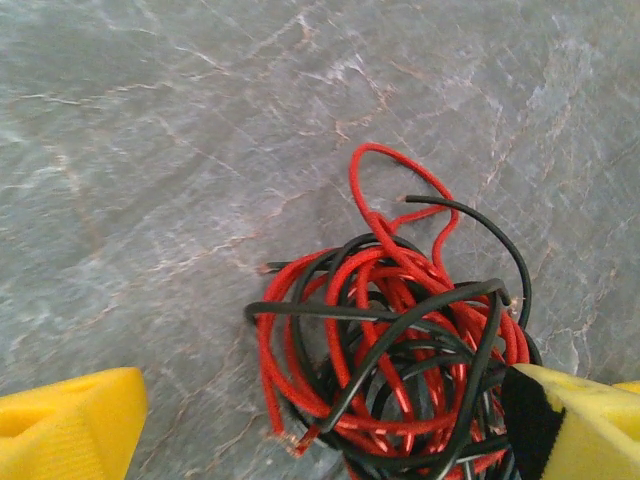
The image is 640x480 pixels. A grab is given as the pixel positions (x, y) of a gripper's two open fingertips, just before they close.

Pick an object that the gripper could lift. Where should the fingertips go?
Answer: [[483, 253], [505, 223]]

